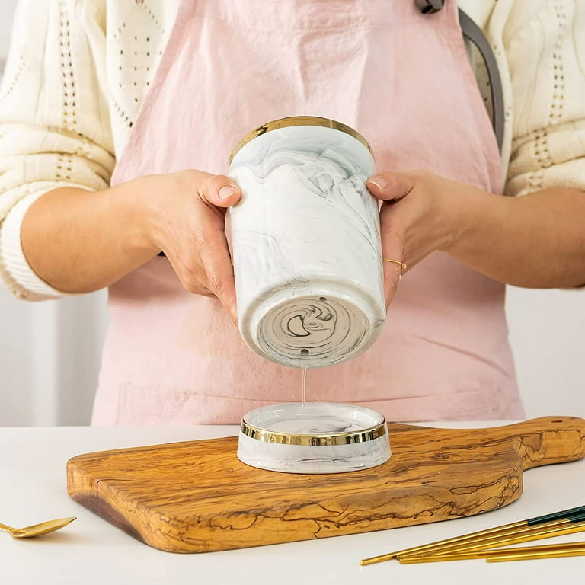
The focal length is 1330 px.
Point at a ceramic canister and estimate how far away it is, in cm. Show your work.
Position in the image: (307, 242)
Edge pixels: (298, 116), (314, 366)
Size in the image = √((314 - 298)² + (366 - 116)²) = 251 px
True size ≈ 17.6 cm
Depth = focal length · true size / size in the image = 1330 · 17.6 / 251 = 93.3 cm
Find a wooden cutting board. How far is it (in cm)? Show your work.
Position in the image: (311, 504)
Edge pixels: (82, 504), (581, 455)
Size in the image = √((581 - 82)² + (504 - 455)²) = 501 px
True size ≈ 35.6 cm
Depth = focal length · true size / size in the image = 1330 · 35.6 / 501 = 94.5 cm
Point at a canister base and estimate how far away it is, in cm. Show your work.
Position in the image: (314, 439)
Edge pixels: (239, 439), (387, 437)
Size in the image = √((387 - 239)² + (439 - 437)²) = 148 px
True size ≈ 11.0 cm
Depth = focal length · true size / size in the image = 1330 · 11.0 / 148 = 98.9 cm
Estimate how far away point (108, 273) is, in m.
1.227
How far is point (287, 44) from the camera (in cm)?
125.2
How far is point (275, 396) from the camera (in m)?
1.222
